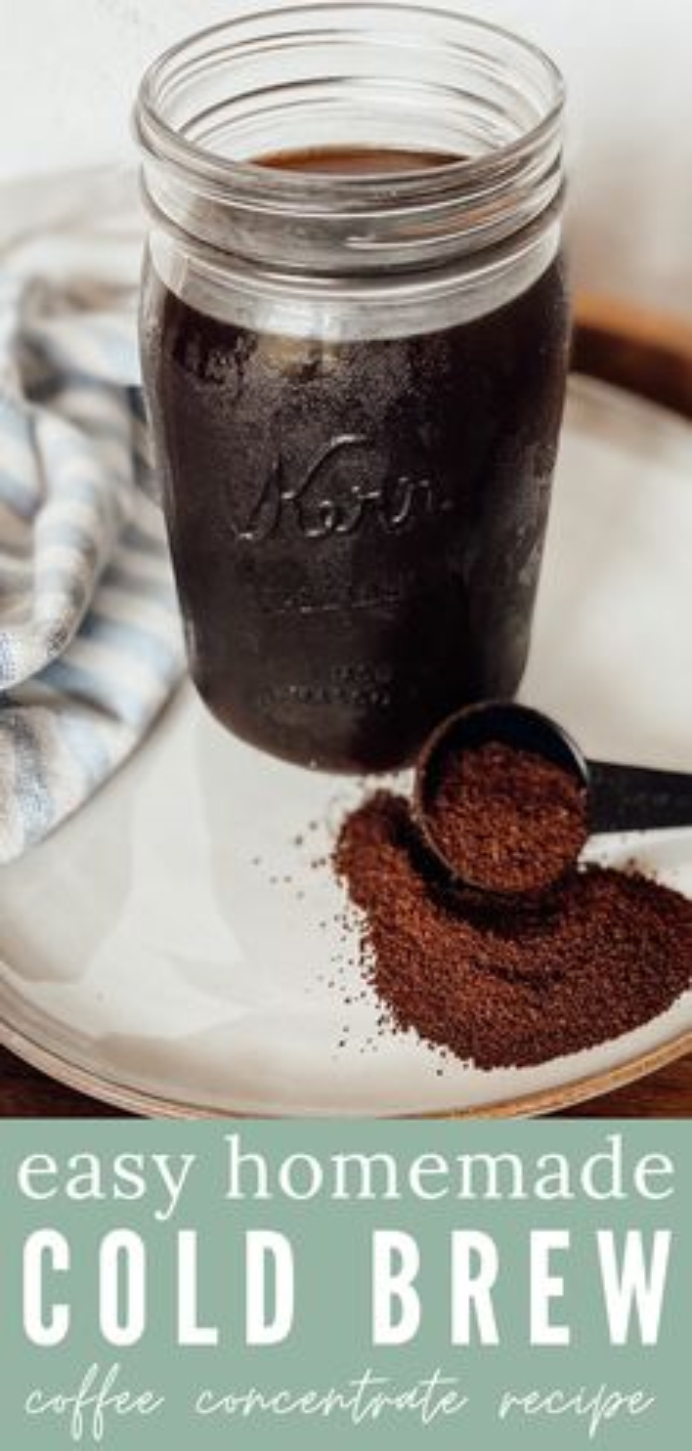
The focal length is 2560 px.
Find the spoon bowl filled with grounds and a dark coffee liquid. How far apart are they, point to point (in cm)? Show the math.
Spoon bowl filled with grounds: pixel (502, 798), depth ≈ 53.3 cm
Dark coffee liquid: pixel (356, 511), depth ≈ 50.0 cm
Difference across the image ≈ 6.5 cm
Depth difference = 53.3 - 50.0 = 3.3 cm
Total distance = sqrt(difference across the image^2 + depth difference^2) = sqrt(6.5^2 + 3.3^2) = 7.3 cm
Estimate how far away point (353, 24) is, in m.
0.566
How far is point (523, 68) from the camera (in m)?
0.523
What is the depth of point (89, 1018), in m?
0.505
